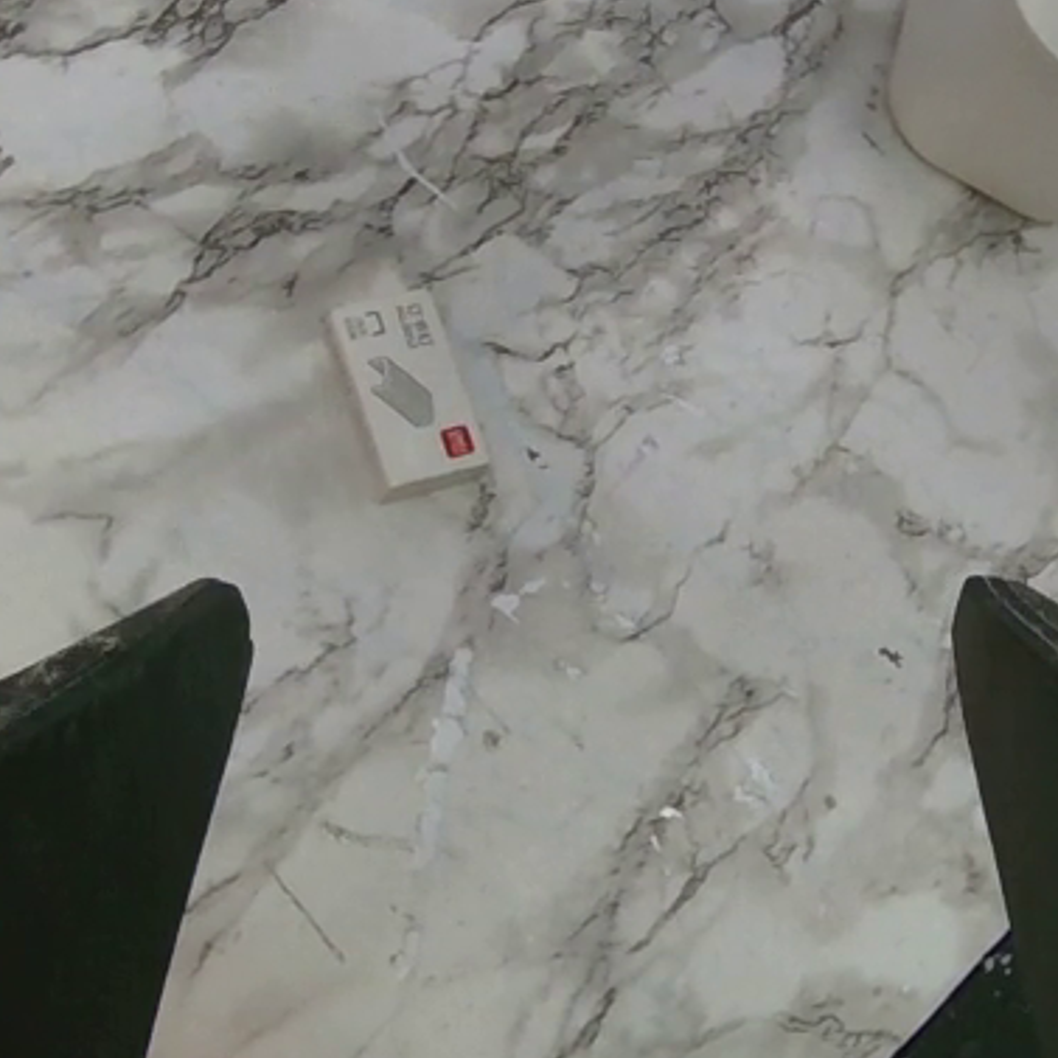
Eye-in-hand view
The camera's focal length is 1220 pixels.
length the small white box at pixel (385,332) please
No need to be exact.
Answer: 0.06 m.
